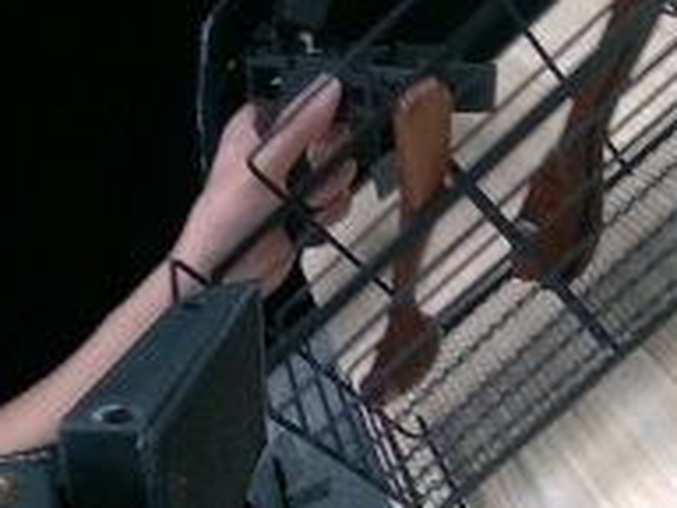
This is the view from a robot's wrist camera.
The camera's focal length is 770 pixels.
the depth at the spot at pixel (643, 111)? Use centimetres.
38.5
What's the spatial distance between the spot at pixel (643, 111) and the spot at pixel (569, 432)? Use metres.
0.181
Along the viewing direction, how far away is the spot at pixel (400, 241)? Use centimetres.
22.3
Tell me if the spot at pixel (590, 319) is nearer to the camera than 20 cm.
Nope.
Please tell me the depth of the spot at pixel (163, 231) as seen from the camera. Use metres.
1.209
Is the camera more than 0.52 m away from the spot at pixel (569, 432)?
Nope.
